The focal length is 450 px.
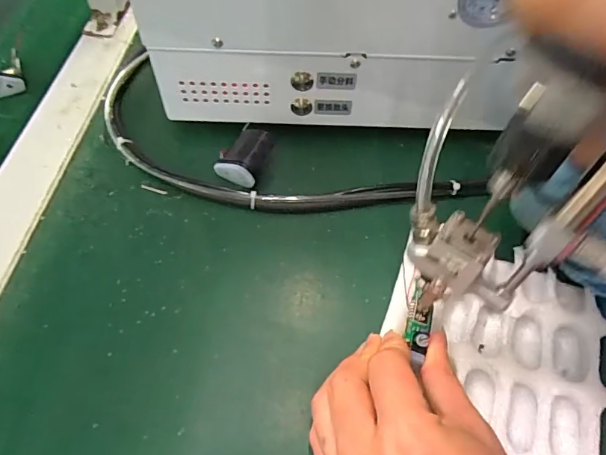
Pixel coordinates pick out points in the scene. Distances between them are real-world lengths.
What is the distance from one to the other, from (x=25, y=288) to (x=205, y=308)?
0.120m

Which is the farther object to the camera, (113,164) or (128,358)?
(113,164)

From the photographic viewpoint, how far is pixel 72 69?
0.420 metres

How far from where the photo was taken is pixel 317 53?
1.042 feet

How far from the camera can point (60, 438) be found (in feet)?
0.820

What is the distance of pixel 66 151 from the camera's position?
1.200 ft

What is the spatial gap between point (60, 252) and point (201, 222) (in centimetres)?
9.9

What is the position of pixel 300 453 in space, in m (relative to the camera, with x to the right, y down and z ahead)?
(-0.002, 0.127, 0.254)

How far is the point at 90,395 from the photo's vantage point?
0.264 meters

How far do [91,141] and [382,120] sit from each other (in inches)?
9.54

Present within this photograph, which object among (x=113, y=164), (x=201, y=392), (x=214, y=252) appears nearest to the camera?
(x=201, y=392)

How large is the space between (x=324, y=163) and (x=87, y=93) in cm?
22.4

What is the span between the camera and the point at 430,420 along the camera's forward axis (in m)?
0.187

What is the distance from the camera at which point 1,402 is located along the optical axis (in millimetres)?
259

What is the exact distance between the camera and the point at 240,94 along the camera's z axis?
0.350 metres

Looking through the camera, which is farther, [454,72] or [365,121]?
[365,121]

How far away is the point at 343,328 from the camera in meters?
0.295

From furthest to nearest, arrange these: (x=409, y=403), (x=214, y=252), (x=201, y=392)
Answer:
(x=214, y=252), (x=201, y=392), (x=409, y=403)

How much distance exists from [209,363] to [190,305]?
42 mm

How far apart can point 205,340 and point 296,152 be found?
16.9 centimetres

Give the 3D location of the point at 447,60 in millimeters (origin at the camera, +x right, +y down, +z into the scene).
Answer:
(104, -119, 321)

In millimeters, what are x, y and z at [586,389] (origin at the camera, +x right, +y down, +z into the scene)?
(159, 91, 252)

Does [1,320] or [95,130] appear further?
[95,130]
